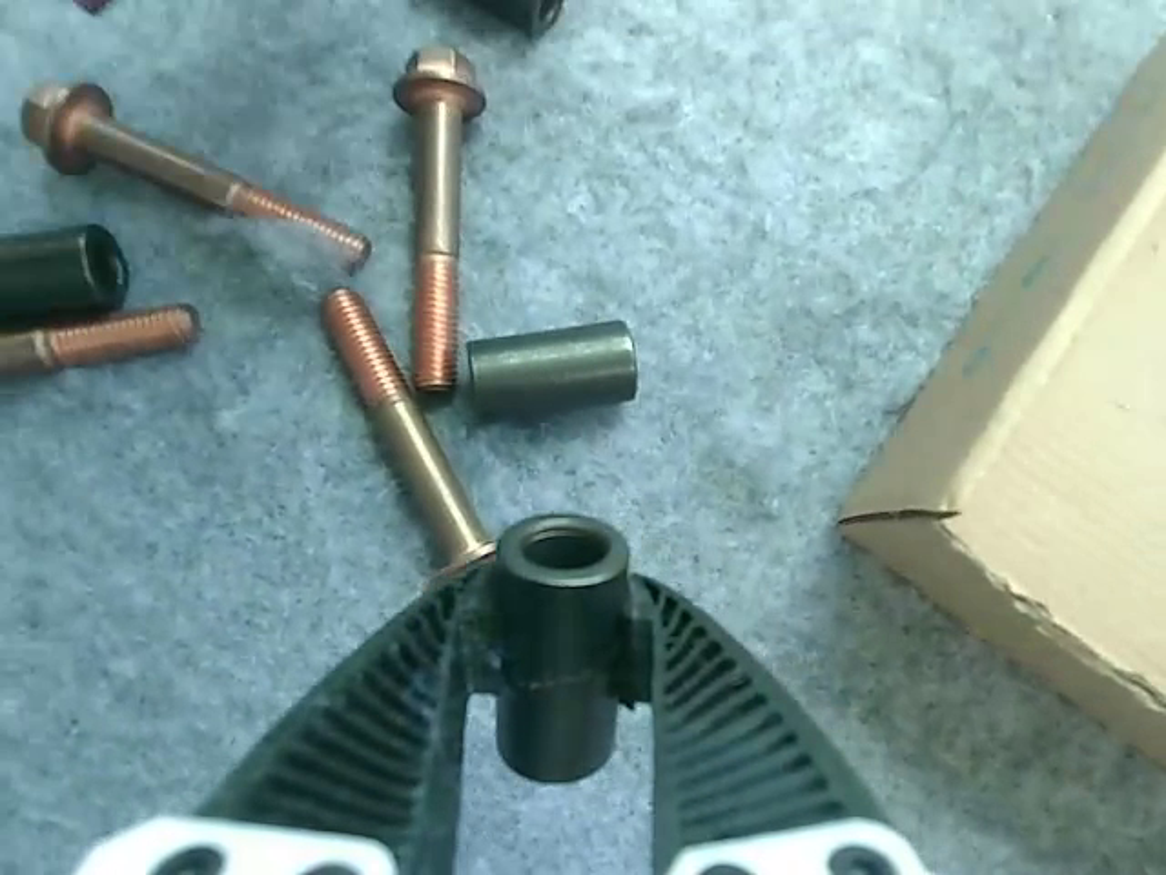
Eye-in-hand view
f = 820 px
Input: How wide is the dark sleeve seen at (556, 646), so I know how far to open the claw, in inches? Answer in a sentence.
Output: The width across the dark sleeve seen at (556, 646) works out to 0.8 in.
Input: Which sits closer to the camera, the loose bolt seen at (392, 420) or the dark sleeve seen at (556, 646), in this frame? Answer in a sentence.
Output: Of the loose bolt seen at (392, 420) and the dark sleeve seen at (556, 646), nearest the camera position is the dark sleeve.
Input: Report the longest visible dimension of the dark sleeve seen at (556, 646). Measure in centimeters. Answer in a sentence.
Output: Measured end to end, the dark sleeve seen at (556, 646) is approximately 3.8 cm.
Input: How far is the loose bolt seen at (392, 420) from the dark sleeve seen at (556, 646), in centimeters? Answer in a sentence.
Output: The real-world distance between the loose bolt seen at (392, 420) and the dark sleeve seen at (556, 646) is approximately 8.2 cm.
